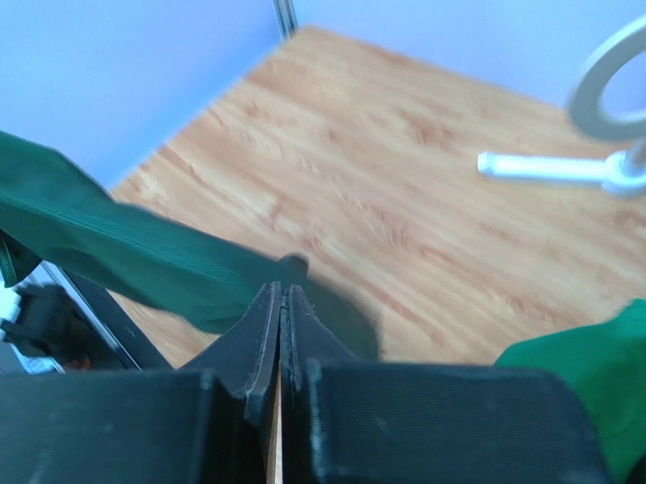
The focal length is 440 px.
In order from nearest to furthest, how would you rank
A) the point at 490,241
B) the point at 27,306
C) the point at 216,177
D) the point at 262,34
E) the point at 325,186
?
the point at 27,306, the point at 490,241, the point at 325,186, the point at 216,177, the point at 262,34

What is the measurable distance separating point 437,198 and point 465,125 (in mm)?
158

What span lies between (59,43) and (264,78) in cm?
39.0

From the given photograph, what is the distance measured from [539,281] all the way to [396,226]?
0.199 meters

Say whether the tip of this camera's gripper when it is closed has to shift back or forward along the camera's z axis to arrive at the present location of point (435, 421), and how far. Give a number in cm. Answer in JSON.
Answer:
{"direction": "back", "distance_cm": 11.7}

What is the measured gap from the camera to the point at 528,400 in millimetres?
34

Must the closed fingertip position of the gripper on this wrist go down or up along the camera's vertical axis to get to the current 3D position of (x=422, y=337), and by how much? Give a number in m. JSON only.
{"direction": "down", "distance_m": 0.106}

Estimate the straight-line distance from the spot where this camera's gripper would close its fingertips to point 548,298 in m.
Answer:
0.519

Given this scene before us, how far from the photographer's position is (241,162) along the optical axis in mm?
788

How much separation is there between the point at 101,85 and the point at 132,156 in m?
0.161

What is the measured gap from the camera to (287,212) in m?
0.709

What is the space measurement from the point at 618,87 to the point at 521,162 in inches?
6.45

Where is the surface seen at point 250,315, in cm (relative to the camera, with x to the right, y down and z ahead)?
(-1.8, 1.8, 10.6)

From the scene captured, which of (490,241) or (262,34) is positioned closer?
(490,241)

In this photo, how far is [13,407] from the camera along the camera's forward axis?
0.030 m

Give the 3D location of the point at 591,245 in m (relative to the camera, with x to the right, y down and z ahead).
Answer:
(0.348, 0.004, 0.600)

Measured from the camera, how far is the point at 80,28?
0.684 metres

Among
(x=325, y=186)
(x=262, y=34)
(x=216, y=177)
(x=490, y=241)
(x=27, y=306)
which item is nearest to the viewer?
(x=27, y=306)

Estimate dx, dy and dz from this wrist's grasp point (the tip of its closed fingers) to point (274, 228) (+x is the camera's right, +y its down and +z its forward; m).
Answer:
(-0.063, -0.039, 0.549)

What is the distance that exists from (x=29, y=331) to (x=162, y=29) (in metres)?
0.596

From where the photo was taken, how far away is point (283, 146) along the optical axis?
792mm

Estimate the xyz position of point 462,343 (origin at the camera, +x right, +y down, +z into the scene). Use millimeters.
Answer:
(172, 126, 559)

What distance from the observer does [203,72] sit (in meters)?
0.905

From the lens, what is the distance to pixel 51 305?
529 millimetres

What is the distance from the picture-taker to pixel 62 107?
720 millimetres

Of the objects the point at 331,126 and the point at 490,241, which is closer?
the point at 490,241

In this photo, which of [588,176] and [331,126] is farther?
[331,126]
